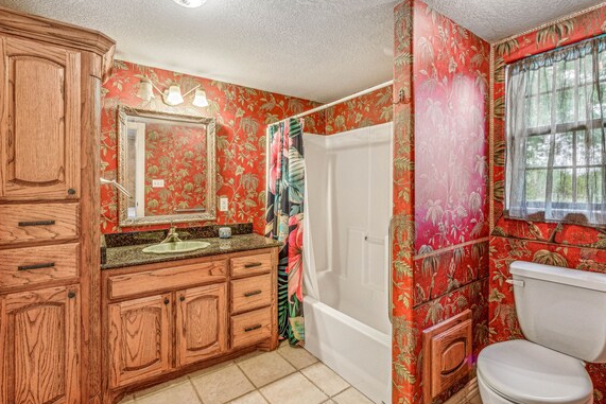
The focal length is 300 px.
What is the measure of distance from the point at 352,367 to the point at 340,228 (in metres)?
1.35

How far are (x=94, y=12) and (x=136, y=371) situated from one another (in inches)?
82.8

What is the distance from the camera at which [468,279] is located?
1.91 metres

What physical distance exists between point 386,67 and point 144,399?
9.49ft

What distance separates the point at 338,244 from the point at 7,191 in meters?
2.51

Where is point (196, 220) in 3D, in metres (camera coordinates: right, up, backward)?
(-0.92, -0.15, -2.53)

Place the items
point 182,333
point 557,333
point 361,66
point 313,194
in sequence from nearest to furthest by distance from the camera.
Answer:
point 557,333 → point 182,333 → point 361,66 → point 313,194

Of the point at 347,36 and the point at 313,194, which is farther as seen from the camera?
the point at 313,194

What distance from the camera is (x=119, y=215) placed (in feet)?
7.27

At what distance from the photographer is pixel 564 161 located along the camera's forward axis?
1.72 meters

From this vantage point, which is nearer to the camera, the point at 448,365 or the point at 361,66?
the point at 448,365

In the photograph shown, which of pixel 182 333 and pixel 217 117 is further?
pixel 217 117

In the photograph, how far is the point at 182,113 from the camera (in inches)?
95.8

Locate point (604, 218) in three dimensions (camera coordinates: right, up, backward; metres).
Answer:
(1.56, -0.08, -1.60)

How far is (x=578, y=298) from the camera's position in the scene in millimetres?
1568

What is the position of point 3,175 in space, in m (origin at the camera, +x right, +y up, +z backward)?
(-1.40, 0.13, -1.32)

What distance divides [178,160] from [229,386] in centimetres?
174

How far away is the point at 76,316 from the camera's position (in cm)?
152

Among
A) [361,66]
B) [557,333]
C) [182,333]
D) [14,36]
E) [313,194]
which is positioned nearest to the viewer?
[14,36]

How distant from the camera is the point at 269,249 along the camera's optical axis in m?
2.34

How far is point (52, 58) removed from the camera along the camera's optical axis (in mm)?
1413

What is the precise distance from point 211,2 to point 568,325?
2494 mm

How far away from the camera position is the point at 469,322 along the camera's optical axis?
73.4 inches
